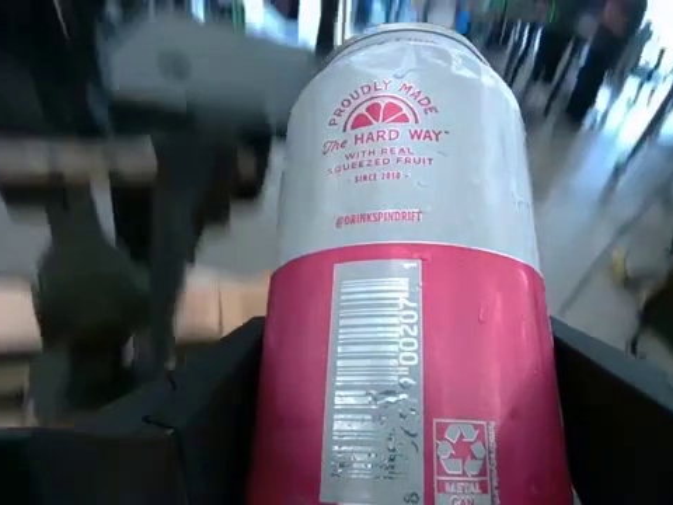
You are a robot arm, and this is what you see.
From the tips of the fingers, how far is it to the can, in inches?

1.5 inches

